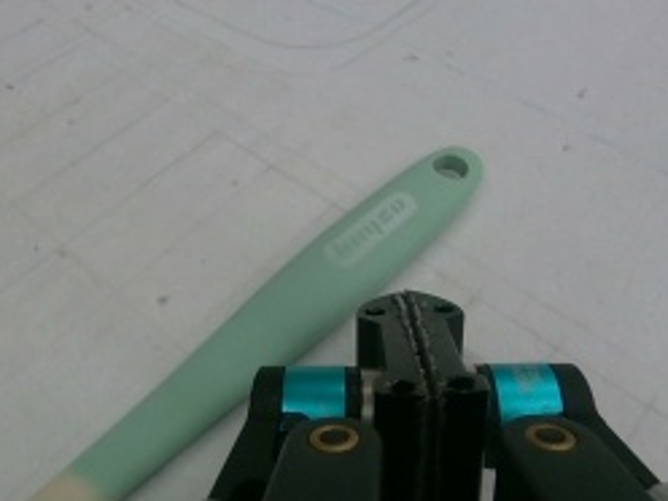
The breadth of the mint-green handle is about 0.6 inches.
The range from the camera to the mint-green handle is 4.8 inches.
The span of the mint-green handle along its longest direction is 4.3 inches.
